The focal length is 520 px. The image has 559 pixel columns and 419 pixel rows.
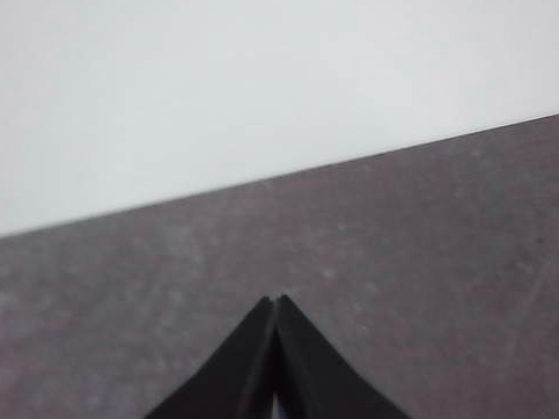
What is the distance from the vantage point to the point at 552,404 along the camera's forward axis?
318 millimetres

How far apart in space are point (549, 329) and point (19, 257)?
2.167 feet

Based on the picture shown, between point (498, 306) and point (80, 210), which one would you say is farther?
point (80, 210)

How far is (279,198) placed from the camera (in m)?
0.69

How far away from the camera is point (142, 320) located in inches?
20.13

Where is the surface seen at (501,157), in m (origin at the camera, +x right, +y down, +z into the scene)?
(0.265, -0.062, 0.627)

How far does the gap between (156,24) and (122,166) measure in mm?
214

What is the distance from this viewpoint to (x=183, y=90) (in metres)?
0.70

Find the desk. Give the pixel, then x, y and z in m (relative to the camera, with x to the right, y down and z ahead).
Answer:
(449, 235), at (0.163, 0.025, 0.506)

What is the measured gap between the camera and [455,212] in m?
0.54

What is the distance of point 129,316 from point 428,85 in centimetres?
46.6

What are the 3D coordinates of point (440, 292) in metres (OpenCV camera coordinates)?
(0.132, 0.068, 0.434)

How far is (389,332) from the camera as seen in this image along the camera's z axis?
1.335 ft

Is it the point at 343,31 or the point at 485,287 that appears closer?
the point at 485,287

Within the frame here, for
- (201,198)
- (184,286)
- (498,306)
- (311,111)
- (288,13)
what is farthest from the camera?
(201,198)

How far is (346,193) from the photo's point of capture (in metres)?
0.65

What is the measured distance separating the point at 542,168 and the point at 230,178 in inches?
15.95

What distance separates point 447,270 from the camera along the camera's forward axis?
0.46 m
